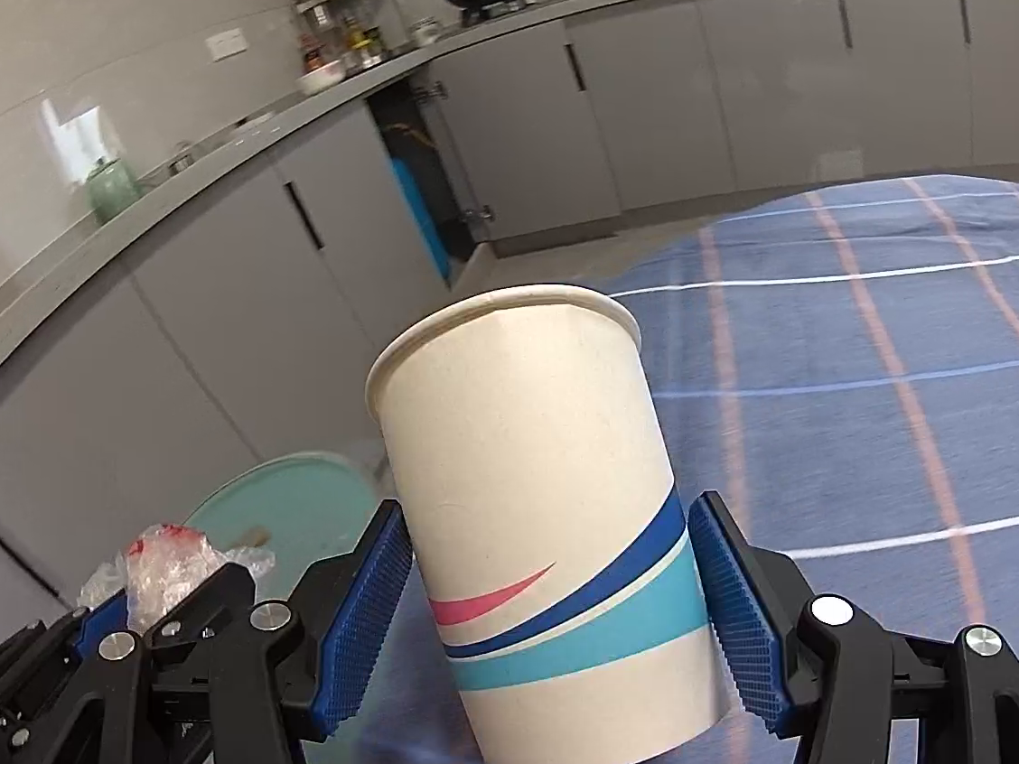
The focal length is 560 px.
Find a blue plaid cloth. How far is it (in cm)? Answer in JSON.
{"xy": [995, 403], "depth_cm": 20.1}
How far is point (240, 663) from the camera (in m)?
0.062
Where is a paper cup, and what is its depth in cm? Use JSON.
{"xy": [513, 411], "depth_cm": 9.9}
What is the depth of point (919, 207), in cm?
33.2
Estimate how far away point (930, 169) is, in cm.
140.7
